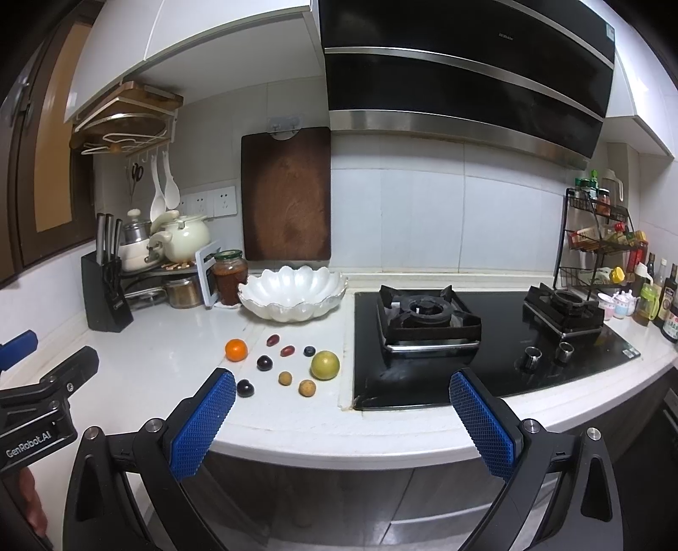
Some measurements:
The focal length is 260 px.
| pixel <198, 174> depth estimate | 70cm |
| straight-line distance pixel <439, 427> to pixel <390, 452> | 8cm |
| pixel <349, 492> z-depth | 34cm |
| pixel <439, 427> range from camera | 31cm |
